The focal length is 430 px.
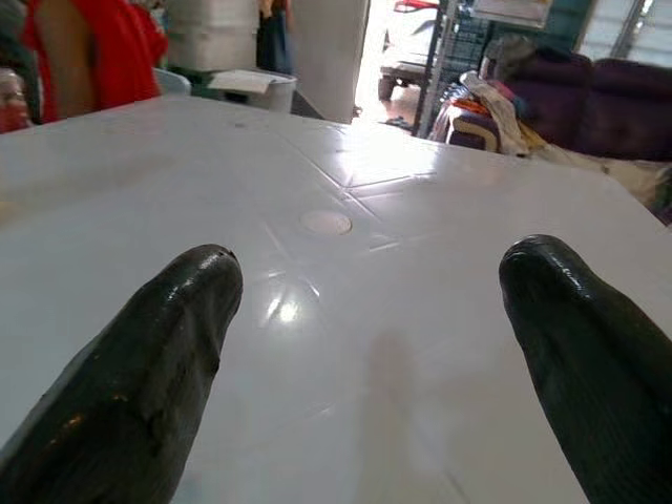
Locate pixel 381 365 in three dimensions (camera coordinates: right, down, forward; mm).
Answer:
(24, 63, 230)

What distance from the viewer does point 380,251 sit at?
1.134 feet

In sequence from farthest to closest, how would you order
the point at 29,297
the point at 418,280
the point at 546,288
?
the point at 418,280, the point at 29,297, the point at 546,288

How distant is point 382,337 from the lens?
24.9 centimetres

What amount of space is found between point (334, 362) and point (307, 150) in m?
0.391

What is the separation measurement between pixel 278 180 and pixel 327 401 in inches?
11.74

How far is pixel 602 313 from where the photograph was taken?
0.231 feet

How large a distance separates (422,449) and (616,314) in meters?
0.142

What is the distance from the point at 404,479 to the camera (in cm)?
17.4

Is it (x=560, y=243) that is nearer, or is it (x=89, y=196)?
(x=560, y=243)

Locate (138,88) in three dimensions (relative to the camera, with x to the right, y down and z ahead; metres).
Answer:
(-0.404, -0.328, 0.864)

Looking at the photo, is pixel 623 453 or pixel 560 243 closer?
pixel 623 453

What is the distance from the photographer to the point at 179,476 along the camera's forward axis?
2.84 inches

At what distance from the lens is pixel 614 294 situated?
0.074 metres

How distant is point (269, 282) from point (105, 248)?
4.54 inches

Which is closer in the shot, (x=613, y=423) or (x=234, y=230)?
(x=613, y=423)

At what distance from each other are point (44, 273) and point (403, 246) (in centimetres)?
25.5

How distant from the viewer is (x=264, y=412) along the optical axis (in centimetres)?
19.3

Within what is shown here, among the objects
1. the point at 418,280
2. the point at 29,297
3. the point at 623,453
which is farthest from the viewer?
the point at 418,280

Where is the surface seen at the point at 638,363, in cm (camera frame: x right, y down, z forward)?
(4.4, 1.7, 6.2)

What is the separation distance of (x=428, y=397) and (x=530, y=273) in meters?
0.142

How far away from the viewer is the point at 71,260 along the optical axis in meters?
0.272

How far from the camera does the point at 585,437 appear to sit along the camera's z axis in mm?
72
